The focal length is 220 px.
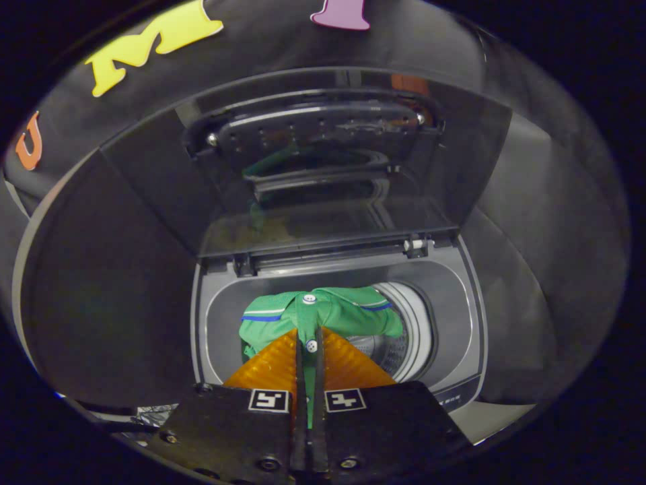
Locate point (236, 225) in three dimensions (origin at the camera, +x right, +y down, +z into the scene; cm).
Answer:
(-8.7, -1.9, 20.7)

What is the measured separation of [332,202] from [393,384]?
168 millimetres

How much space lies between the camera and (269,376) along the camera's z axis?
0.256 ft

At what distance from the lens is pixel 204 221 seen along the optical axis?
7.78 inches

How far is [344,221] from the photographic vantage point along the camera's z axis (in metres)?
0.215

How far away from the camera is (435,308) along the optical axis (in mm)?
231

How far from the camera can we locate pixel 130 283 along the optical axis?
165mm

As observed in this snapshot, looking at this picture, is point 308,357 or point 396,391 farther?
point 308,357

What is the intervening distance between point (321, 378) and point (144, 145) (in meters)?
0.220

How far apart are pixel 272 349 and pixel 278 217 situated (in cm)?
13.8

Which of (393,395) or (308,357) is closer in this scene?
(393,395)

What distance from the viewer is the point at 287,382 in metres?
0.075

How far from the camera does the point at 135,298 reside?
0.553 feet

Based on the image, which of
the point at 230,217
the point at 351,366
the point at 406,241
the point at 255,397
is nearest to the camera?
the point at 255,397

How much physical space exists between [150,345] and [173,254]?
0.145 m

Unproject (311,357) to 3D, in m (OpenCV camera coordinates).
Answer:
(-0.006, 0.076, 0.109)

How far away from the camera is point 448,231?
238 mm
